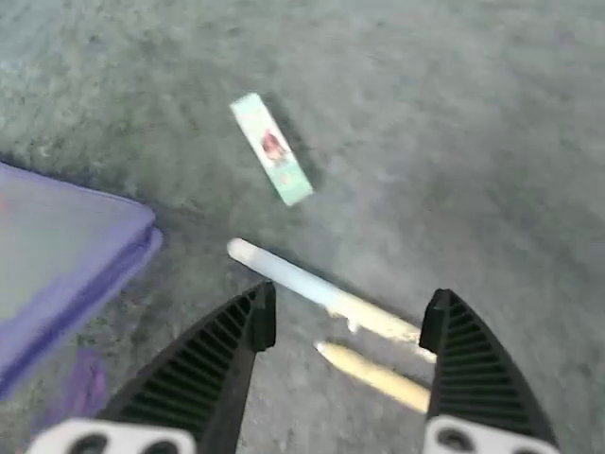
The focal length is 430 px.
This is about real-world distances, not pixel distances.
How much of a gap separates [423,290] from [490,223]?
53mm

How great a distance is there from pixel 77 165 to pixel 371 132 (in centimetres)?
16.7

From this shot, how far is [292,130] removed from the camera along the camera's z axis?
0.243 m

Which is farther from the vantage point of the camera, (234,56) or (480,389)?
(234,56)

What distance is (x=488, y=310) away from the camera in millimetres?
236

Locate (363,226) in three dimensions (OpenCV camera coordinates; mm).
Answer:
(29, -1, 239)

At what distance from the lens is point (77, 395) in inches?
9.18

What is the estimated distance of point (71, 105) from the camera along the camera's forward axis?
0.244 metres

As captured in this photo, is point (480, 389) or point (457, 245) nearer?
point (480, 389)

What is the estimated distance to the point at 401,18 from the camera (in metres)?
0.248

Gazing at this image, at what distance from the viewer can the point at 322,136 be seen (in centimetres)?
24.2

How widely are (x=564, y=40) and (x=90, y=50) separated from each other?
274 mm

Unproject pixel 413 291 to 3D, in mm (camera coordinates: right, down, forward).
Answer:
(56, 36, 236)

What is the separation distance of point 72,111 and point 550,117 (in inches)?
10.71

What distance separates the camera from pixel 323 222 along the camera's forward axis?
239 mm

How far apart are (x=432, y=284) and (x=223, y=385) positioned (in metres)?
0.169

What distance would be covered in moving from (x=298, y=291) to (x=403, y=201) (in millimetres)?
77

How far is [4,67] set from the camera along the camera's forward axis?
246 millimetres

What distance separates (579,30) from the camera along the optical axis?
0.247 meters

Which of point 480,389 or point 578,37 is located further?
point 578,37

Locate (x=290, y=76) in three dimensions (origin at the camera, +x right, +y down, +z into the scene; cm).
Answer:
(-1.2, -8.7, 24.5)
